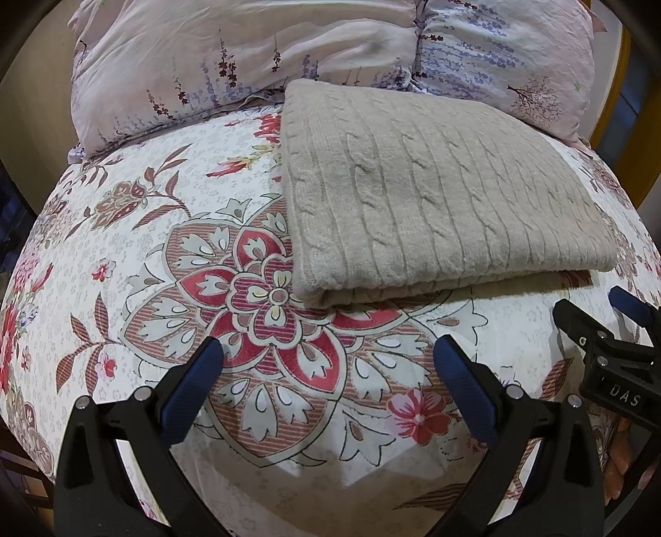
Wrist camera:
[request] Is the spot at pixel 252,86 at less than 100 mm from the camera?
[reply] nope
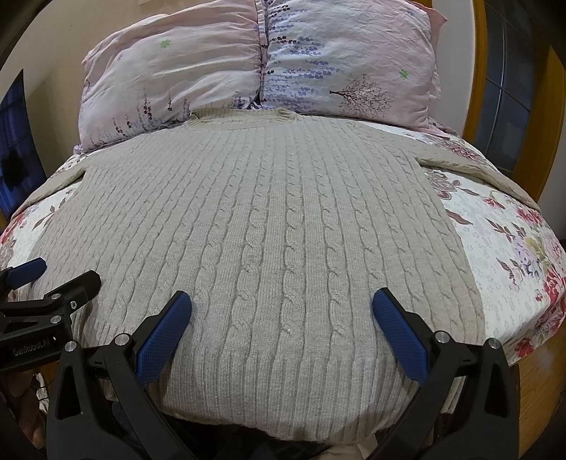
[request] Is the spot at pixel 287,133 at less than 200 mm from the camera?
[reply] nope
